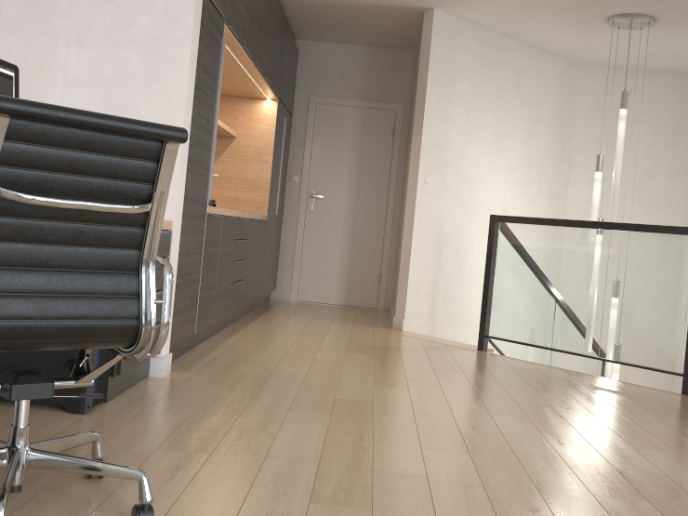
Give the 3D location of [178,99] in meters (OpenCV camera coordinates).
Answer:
(-0.79, -0.76, 3.92)

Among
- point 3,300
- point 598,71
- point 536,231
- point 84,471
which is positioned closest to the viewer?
point 3,300

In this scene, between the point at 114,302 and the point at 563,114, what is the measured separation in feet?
22.8

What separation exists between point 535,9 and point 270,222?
9.63 ft

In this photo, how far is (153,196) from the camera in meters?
2.03

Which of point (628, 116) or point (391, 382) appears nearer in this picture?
point (391, 382)

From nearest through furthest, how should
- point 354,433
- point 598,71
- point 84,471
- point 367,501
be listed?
point 84,471 → point 367,501 → point 354,433 → point 598,71

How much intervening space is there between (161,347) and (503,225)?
422 centimetres

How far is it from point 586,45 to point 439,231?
7.51ft

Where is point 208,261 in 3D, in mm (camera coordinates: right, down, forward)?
(-800, 21, 4876)

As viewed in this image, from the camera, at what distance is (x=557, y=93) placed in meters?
8.12

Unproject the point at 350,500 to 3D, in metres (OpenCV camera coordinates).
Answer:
(0.02, 0.71, 2.42)

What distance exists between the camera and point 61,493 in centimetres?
225

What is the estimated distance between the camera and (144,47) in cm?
391

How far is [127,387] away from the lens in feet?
11.8

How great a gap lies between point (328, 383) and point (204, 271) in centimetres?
108

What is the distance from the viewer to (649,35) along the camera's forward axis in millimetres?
7046

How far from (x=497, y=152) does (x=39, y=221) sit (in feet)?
20.1

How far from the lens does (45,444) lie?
2146mm

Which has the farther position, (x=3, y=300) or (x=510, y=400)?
(x=510, y=400)

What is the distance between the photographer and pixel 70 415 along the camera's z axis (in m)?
3.09

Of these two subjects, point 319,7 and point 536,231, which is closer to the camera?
point 536,231

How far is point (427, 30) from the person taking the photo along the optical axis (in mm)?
6853
